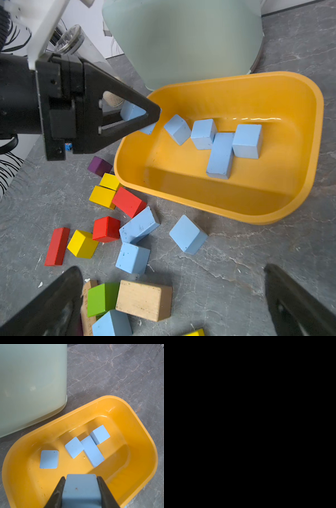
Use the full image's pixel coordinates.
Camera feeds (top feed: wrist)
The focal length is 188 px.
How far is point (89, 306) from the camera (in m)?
0.240
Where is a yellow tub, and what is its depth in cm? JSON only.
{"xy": [287, 95], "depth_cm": 22.1}
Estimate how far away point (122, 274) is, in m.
0.270
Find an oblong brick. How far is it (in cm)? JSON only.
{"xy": [220, 155], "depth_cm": 25.5}
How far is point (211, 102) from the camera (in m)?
0.284
